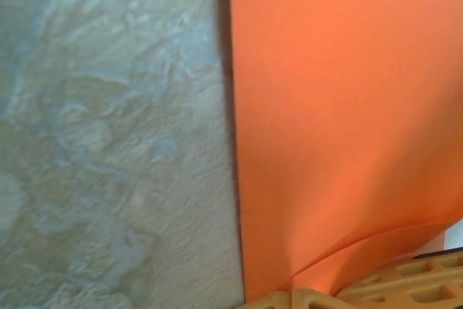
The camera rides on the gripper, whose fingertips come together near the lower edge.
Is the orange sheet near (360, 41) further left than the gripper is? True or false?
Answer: false
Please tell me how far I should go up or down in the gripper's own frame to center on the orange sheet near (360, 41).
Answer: up 2.4 inches
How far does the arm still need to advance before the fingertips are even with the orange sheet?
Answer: 0.5 inches
